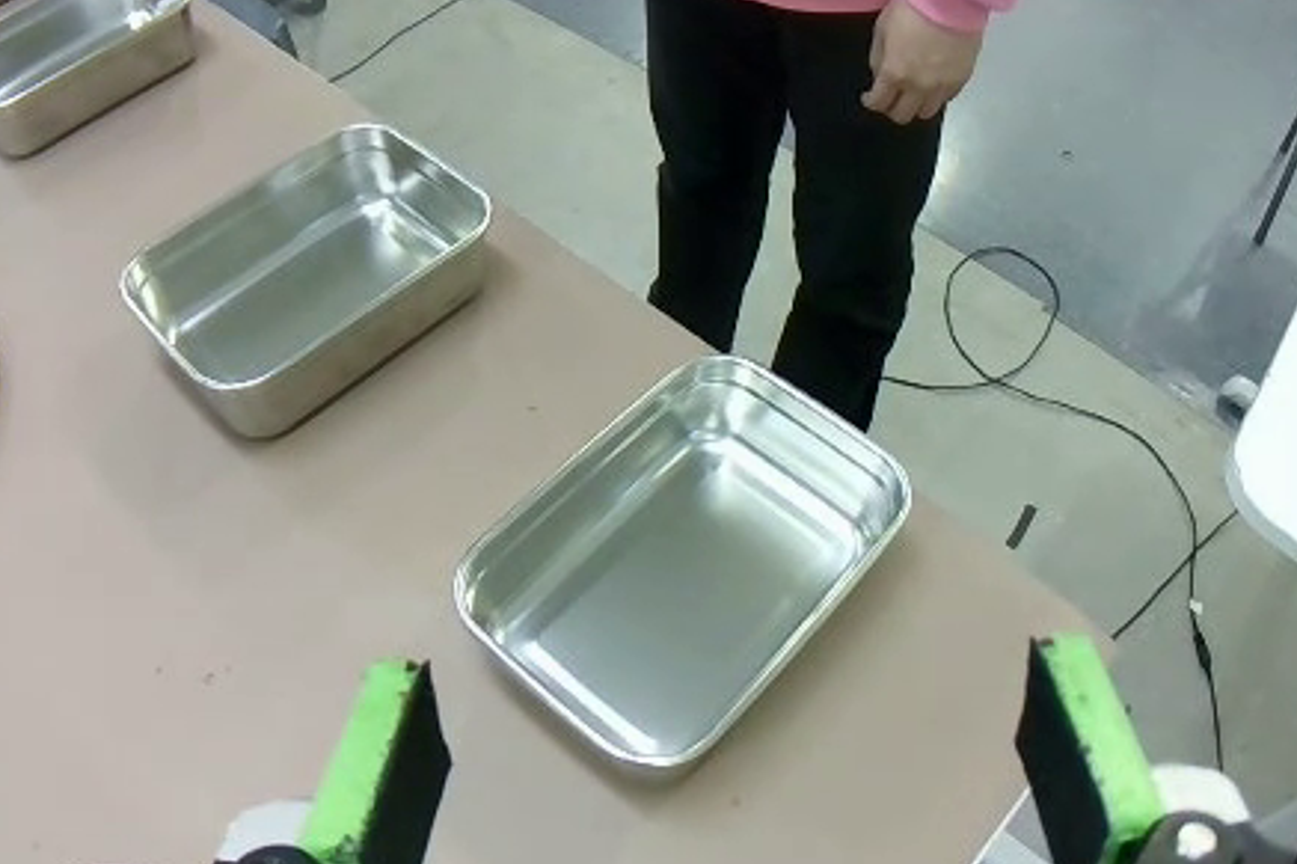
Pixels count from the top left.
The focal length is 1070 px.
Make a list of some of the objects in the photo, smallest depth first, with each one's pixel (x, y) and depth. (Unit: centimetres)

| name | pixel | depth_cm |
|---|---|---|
| rectangular metal tray | [672, 571] | 49.3 |
| rectangular metal tray | [295, 286] | 58.6 |

